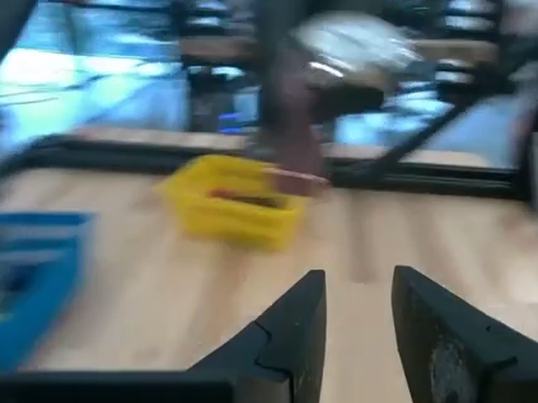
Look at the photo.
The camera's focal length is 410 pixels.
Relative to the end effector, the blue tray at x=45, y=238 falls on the left.
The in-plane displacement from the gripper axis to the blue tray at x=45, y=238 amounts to 11.0 in left and 4.0 in down.
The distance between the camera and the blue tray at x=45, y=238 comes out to 15.4 in.
